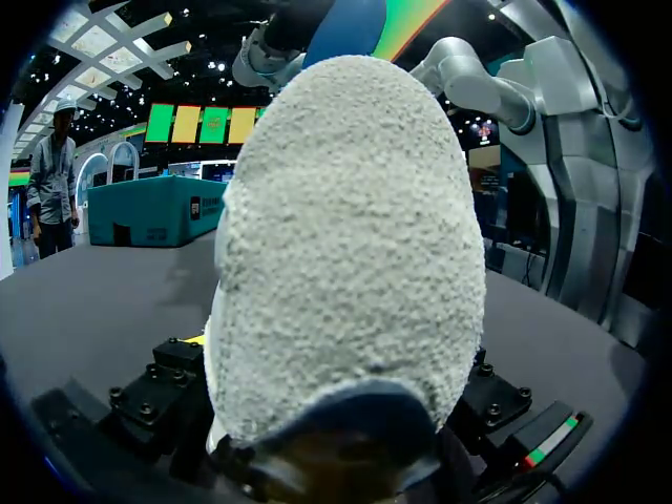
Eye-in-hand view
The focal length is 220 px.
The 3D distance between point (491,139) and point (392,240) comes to 5.092 metres.
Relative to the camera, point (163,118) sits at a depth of 3.493 metres.
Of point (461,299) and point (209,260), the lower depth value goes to point (461,299).
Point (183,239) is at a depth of 0.397 metres.
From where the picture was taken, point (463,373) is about 0.050 metres away.
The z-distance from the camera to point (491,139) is 3.166 metres.
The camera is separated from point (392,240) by 0.052 metres.
